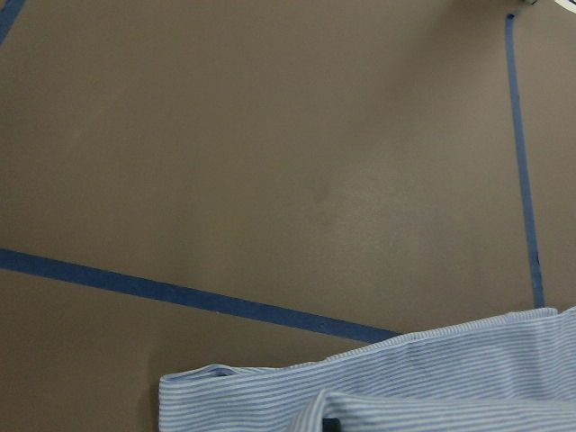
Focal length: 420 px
**Question:** Depth comparison between the surface at [463, 66] and the surface at [370, 292]: which is farther?
**Answer:** the surface at [463, 66]

**Question:** camera to the surface at [118, 157] distance pls
**Answer:** 0.253 metres

**Question:** Judging from the image, how far is the surface at [463, 66] from the surface at [530, 418]?
**Answer:** 0.292 metres

**Question:** Can you measure the surface at [451, 266] to the surface at [178, 301]?
**Answer:** 0.188 metres

**Question:** What's the depth to the surface at [530, 418]?
**Answer:** 0.219 metres

**Question:** What is the depth value of the surface at [451, 266]?
**Answer:** 0.297 metres

**Question:** Tell me how far into the scene the surface at [178, 301] sits, measured from the camera.
**Answer:** 0.233 metres

